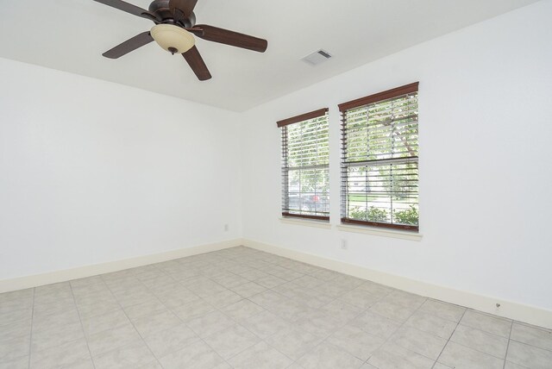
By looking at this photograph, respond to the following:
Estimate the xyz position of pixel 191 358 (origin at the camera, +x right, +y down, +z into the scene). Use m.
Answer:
(-0.57, 1.16, 1.69)

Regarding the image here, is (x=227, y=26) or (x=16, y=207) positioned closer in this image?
(x=227, y=26)

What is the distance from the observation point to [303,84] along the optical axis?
11.9 feet

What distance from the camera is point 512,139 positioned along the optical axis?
7.00 feet

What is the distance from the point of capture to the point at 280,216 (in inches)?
165

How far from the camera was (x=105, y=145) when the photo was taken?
11.4 ft

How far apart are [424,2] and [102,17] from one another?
266 cm

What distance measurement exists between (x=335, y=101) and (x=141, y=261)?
141 inches

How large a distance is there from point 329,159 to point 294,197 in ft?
3.07

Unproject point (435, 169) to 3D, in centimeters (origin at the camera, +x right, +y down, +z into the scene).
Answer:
(160, -15, 254)

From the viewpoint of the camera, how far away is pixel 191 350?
1772mm

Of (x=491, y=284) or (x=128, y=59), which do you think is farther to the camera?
(x=128, y=59)

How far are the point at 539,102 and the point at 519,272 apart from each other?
4.56 feet

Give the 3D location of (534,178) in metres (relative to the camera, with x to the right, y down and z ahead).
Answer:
(2.08, -0.05, 2.04)

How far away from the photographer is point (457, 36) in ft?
7.84

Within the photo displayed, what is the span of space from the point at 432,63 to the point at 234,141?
3.39 meters

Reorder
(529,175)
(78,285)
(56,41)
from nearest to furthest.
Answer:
1. (529,175)
2. (56,41)
3. (78,285)

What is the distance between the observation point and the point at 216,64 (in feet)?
9.71

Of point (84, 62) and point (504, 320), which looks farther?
point (84, 62)

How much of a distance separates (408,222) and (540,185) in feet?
3.55

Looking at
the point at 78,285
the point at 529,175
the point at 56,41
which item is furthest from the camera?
the point at 78,285

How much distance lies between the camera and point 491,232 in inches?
87.7

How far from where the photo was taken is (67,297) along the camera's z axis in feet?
8.70
